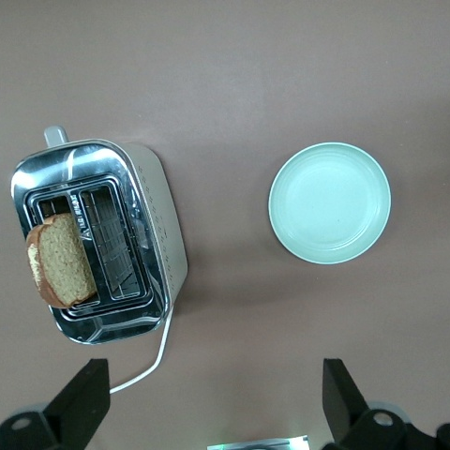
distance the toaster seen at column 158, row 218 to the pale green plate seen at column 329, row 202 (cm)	28.7
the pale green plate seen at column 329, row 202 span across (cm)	20.1
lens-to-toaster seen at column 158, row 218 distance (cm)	47.7
